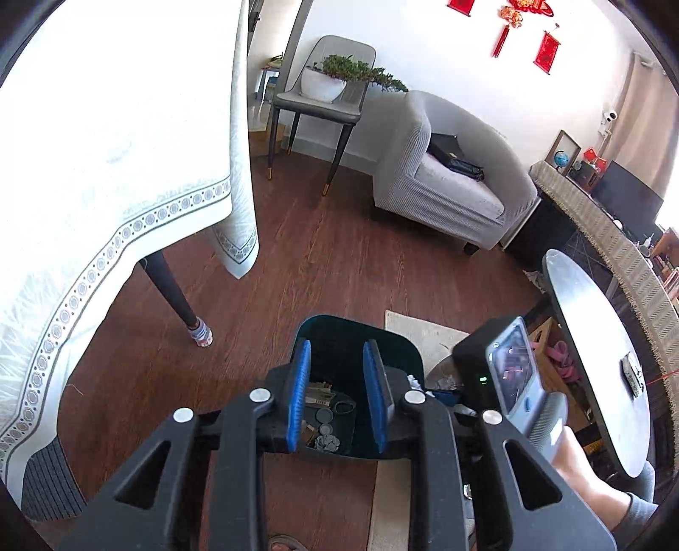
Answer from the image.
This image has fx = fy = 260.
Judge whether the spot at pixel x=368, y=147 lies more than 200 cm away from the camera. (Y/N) N
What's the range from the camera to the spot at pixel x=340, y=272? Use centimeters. 91.7
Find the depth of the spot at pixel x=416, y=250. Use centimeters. 116.0
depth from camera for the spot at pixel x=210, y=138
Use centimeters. 20.2
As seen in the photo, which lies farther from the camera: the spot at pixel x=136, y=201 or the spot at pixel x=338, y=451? spot at pixel x=338, y=451
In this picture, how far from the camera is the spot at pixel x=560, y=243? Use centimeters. 134.1
